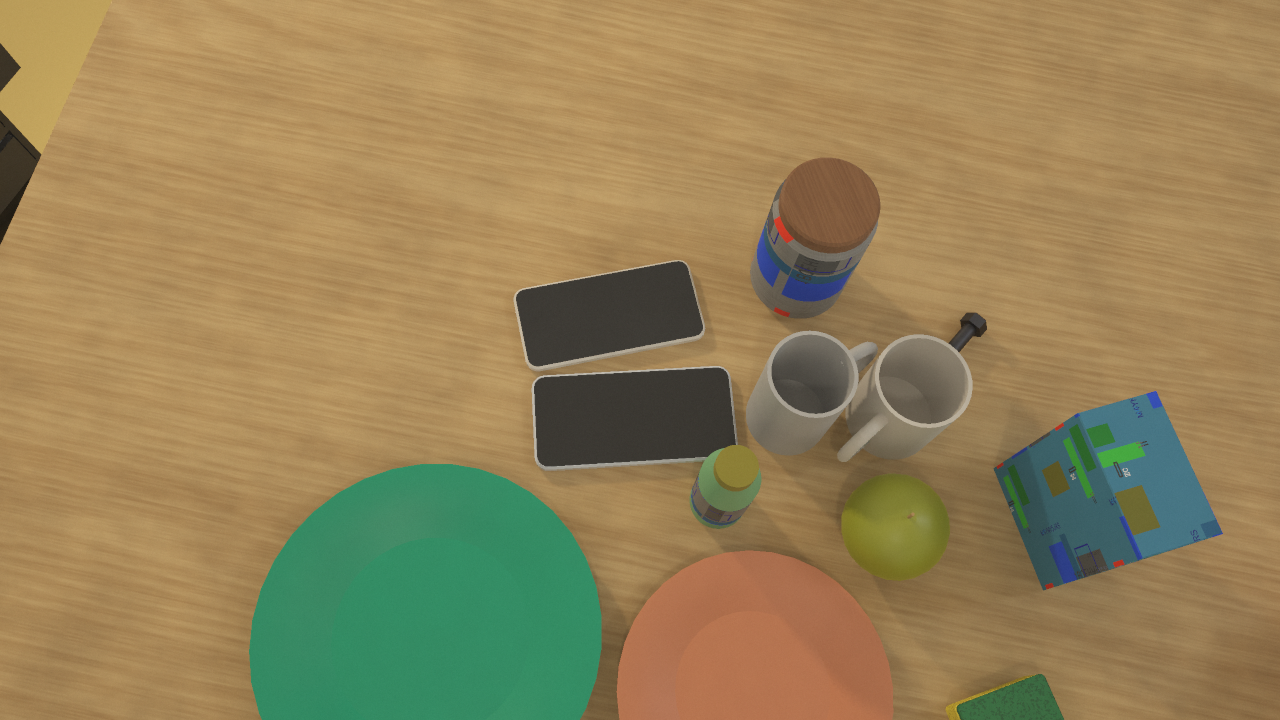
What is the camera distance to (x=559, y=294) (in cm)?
88.2

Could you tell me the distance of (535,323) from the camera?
87.2 centimetres

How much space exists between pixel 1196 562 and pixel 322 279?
740 mm

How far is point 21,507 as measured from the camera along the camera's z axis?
0.810 meters

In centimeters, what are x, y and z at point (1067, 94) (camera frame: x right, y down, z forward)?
(39.4, -24.5, 98.2)

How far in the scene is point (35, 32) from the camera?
6.707 feet

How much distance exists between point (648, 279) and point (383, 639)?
35.2 centimetres

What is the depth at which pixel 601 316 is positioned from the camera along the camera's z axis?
34.53 inches

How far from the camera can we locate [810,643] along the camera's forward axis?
2.631ft

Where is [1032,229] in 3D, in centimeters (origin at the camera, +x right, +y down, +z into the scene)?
(34.4, -11.4, 93.4)

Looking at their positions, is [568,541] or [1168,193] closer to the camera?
[568,541]

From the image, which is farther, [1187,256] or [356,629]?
[1187,256]

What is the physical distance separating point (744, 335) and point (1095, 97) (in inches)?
16.20

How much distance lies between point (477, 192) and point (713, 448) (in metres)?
0.301

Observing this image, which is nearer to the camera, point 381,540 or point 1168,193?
point 381,540

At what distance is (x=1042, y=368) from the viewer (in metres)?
0.890

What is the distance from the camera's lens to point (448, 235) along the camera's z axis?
90.4 centimetres

